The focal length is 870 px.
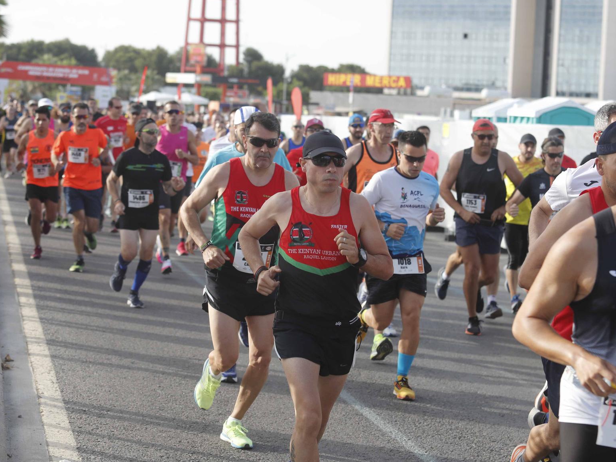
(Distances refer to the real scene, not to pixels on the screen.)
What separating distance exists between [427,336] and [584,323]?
5.78 m

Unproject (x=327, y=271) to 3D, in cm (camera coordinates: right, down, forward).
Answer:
(10, 20, 435)

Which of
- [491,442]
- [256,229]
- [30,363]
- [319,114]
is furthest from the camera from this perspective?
[319,114]

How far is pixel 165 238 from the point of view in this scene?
11849 millimetres

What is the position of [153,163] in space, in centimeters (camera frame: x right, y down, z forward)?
(-174, -76, 979)

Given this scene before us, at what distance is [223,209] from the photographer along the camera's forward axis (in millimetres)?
5635

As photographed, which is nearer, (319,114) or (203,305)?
(203,305)

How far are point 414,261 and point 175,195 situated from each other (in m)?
6.34

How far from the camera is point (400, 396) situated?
21.4 ft

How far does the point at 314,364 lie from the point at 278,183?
1.71m

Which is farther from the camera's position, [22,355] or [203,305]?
[22,355]

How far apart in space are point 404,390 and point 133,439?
6.98 feet

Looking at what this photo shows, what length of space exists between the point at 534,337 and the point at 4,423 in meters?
3.81

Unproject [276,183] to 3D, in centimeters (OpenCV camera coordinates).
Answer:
(-20, -31, 566)

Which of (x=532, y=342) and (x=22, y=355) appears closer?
(x=532, y=342)

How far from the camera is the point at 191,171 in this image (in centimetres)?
1381

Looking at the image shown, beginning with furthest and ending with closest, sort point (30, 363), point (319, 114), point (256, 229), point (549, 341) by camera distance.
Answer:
point (319, 114)
point (30, 363)
point (256, 229)
point (549, 341)

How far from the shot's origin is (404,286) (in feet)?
21.9

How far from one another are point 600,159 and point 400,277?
281 cm

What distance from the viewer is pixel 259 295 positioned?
17.9 feet

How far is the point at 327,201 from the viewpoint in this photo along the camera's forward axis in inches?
176

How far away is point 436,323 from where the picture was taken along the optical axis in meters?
9.39

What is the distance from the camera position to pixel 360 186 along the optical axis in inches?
328
